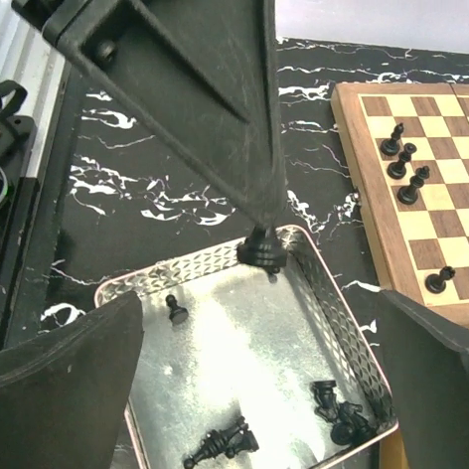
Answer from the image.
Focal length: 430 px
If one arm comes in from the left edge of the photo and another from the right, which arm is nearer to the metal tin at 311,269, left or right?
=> right
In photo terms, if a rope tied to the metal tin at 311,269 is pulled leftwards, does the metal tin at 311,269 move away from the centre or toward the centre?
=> toward the centre
